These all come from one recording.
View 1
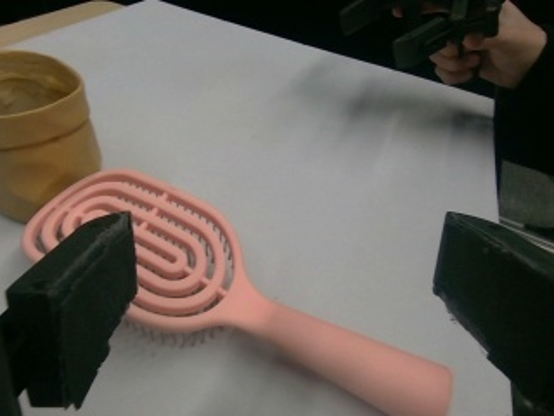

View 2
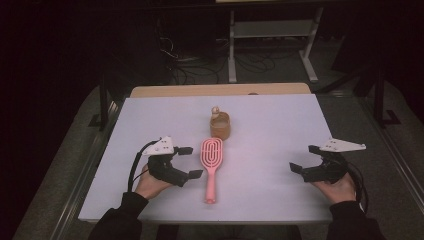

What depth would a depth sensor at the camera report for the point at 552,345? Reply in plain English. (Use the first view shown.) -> Its depth is about 2.6 inches.
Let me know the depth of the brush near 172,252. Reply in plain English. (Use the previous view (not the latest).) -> That's 7.3 inches.
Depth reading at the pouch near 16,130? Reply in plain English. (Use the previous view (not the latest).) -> 7.0 inches from the camera.
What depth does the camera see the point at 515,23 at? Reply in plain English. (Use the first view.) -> Roughly 13.9 inches.
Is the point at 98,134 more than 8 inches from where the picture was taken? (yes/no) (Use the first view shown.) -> Yes
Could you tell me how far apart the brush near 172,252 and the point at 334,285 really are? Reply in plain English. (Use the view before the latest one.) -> 4.1 inches
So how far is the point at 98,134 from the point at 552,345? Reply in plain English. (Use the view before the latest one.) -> Looks like 12.4 inches.
